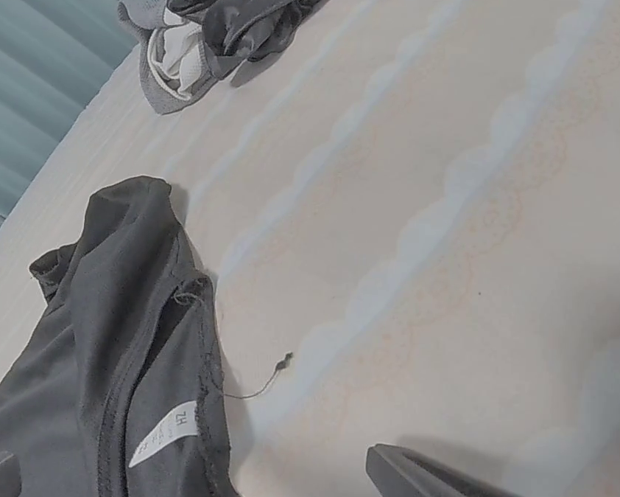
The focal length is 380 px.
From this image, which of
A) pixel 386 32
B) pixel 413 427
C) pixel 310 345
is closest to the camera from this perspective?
pixel 413 427

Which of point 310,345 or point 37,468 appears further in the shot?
point 37,468

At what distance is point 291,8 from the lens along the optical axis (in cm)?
29.2

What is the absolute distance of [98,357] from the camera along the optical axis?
0.170 meters

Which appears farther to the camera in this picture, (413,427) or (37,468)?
(37,468)

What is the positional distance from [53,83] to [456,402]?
1.574 meters

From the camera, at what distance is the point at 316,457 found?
0.116 m

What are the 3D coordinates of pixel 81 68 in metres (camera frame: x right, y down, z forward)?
(-0.809, -0.699, 1.179)

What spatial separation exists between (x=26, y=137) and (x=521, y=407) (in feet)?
5.368

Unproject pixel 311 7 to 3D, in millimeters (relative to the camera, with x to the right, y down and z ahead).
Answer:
(12, -205, 305)

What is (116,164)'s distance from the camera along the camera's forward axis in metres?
0.411

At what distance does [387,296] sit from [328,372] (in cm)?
3.3

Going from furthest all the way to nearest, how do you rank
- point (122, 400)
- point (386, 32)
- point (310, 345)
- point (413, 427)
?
point (386, 32) → point (122, 400) → point (310, 345) → point (413, 427)

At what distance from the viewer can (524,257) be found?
0.116 m

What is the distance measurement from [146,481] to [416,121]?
192 millimetres

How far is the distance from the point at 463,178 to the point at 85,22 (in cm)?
151.0

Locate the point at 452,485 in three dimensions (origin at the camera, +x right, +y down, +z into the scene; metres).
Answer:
(0.037, 0.053, 0.082)

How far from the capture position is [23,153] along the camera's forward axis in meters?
1.196

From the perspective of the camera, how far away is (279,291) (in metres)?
0.164

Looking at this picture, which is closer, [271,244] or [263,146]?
[271,244]

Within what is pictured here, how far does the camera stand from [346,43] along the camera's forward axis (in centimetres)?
23.9

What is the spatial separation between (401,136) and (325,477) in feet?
0.451

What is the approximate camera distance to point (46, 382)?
22.7 cm
